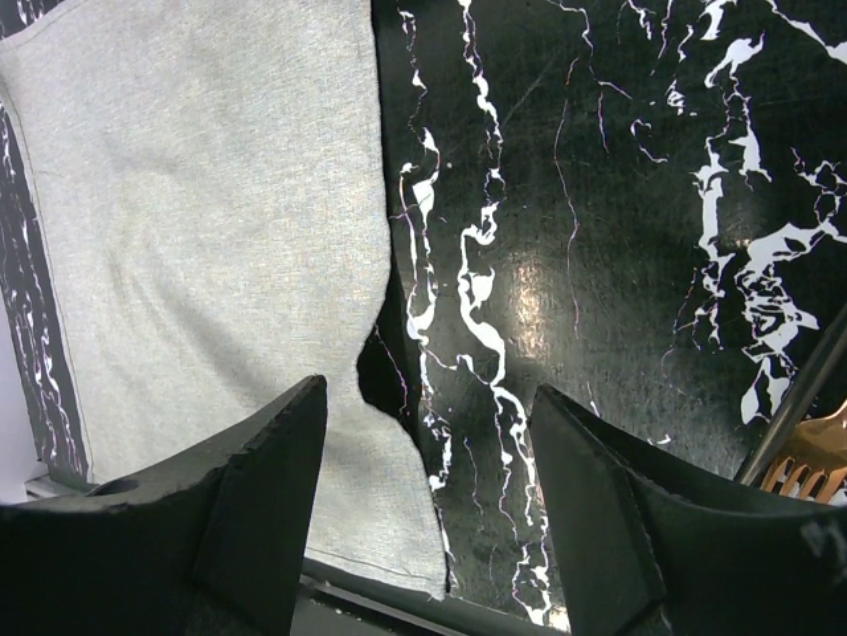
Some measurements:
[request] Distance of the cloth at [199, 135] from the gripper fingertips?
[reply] about 341 mm
